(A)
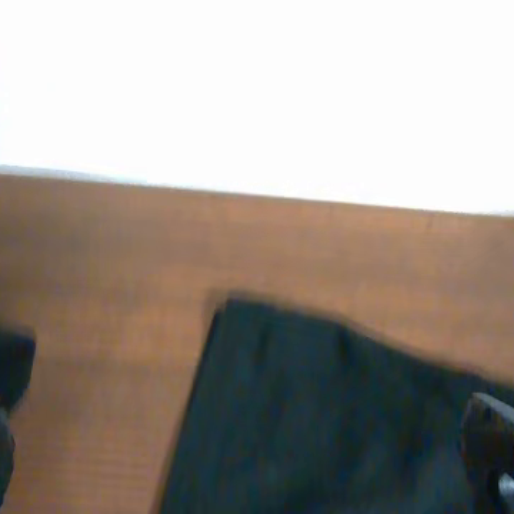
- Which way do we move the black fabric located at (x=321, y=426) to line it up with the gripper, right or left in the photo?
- left
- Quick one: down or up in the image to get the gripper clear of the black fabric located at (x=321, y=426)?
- up
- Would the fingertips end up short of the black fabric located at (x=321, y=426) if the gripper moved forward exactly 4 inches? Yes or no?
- yes
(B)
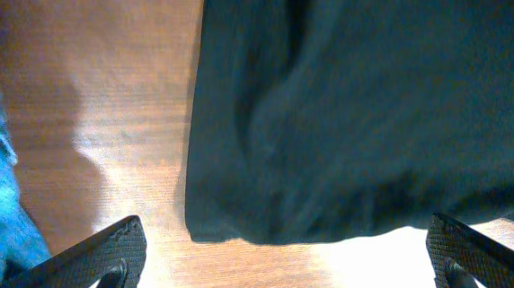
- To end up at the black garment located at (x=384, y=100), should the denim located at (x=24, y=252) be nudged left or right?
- right
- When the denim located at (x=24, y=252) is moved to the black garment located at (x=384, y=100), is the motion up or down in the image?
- up
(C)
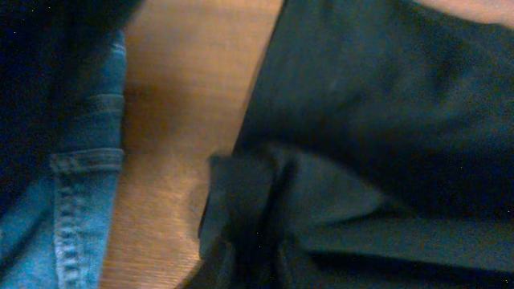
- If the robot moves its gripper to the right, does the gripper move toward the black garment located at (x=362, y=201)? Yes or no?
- yes
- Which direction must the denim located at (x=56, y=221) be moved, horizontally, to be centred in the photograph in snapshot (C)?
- right
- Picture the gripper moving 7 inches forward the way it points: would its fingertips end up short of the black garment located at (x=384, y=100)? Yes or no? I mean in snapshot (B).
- no
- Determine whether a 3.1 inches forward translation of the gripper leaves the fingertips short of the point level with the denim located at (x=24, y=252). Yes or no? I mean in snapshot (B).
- no
